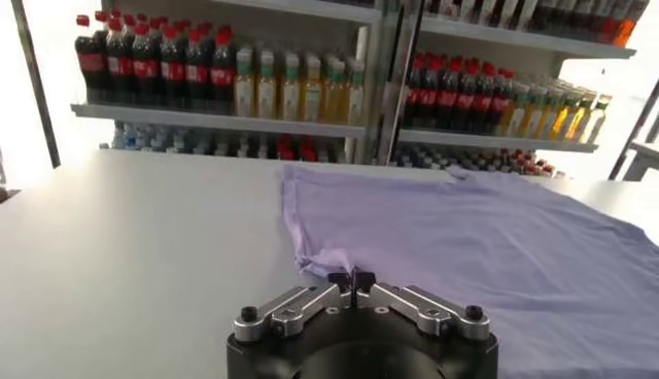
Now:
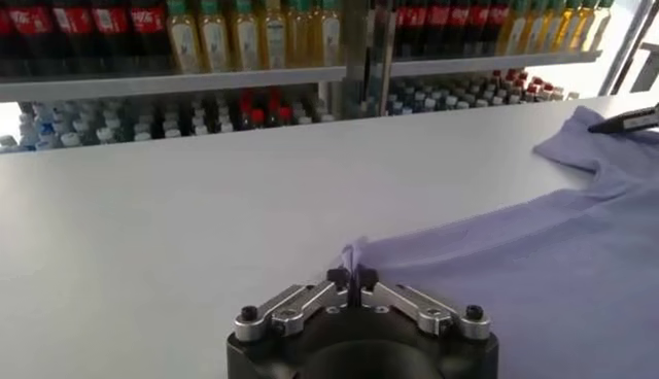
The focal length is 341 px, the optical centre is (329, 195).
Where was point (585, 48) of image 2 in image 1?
[583, 141]
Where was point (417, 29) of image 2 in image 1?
[428, 106]
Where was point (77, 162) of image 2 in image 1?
[164, 159]
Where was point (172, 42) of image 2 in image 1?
[235, 93]
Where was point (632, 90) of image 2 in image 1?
[624, 179]
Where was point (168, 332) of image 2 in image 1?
[200, 240]
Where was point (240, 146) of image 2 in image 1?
[262, 166]
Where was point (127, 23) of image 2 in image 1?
[206, 76]
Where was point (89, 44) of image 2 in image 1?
[177, 88]
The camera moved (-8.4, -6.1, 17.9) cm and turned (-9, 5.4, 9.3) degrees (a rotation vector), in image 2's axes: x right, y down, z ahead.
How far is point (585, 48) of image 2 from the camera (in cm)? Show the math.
Match in image 1: (583, 141)
Lens distortion: small
Without the rotation = (583, 141) rotated by (9, -5.4, -9.3) degrees = (531, 52)
Parallax in x = 531 - 585 = -54 px
Pixels from centre = 531 - 329 = 202 px
Depth = (focal length * move right - pixels from centre * move ahead) / parallax = (341 * (-8.4) - 202 * 17.9) / (-54) = (-2864.4 - 3615.8) / (-54) = -6480.2 / (-54) = 120.0 cm
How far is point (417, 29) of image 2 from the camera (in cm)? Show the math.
Match in image 1: (428, 106)
Lens distortion: small
Without the rotation = (428, 106) rotated by (9, -5.4, -9.3) degrees = (378, 35)
Parallax in x = 378 - 417 = -39 px
Pixels from centre = 378 - 329 = 49 px
Depth = (focal length * move right - pixels from centre * move ahead) / parallax = (341 * (-8.4) - 49 * 17.9) / (-39) = (-2864.4 - 877.1) / (-39) = -3741.5 / (-39) = 95.9 cm
